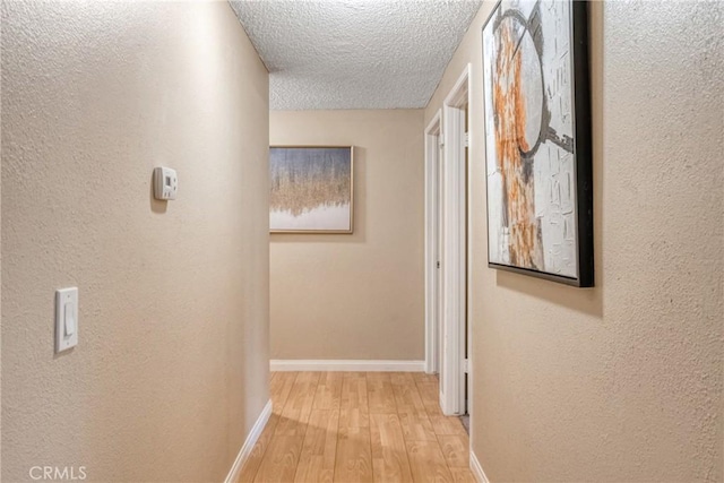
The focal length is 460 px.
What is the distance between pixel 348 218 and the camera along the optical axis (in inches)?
156

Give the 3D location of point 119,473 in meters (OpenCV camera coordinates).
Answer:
(-0.61, 0.58, 1.15)

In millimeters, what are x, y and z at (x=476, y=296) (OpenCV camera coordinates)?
(564, 272, 2262)

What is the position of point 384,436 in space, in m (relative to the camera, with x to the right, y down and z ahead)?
(0.13, 1.15, 2.72)

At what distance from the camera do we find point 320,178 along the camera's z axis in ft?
13.0

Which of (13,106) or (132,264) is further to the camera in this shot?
(132,264)

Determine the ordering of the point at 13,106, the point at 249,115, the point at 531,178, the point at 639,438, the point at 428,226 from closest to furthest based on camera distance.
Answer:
the point at 13,106, the point at 639,438, the point at 531,178, the point at 249,115, the point at 428,226

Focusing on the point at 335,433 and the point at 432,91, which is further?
the point at 432,91

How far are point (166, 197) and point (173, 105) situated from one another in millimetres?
320

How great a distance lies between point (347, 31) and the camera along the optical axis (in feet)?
8.02

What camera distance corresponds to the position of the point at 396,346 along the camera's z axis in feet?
13.2

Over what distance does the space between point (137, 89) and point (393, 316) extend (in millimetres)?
3095

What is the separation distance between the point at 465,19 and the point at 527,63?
1.03 metres

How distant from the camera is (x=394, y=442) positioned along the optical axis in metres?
2.63

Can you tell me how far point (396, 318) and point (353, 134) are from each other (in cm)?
164

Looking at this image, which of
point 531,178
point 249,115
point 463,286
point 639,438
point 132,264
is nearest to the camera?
point 639,438

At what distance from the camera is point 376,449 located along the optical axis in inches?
100

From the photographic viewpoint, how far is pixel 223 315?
206 cm

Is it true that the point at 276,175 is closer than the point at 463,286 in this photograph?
No

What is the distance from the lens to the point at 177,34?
1.52 metres

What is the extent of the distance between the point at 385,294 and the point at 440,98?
1.69 meters

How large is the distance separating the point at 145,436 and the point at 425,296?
2877 mm

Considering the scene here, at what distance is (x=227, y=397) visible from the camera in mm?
2129
